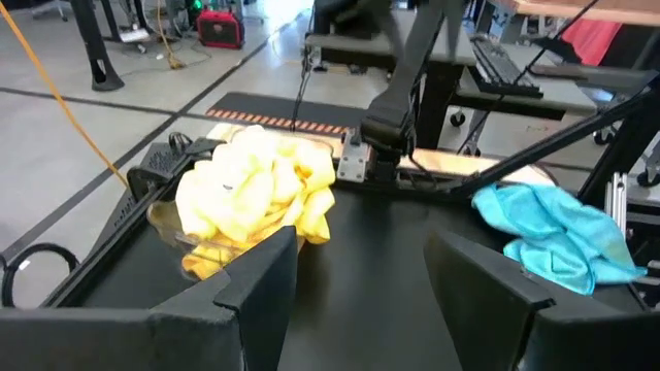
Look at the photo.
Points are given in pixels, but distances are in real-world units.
* **range the spot at [352, 96] to the spot at [587, 277]:** 2722 mm
* **the spot at [357, 48] vs the spot at [605, 160] depth delta:** 365 mm
* **the spot at [270, 297] distance to camera:** 75 mm
* **the spot at [352, 96] distance to camera:** 2990 mm
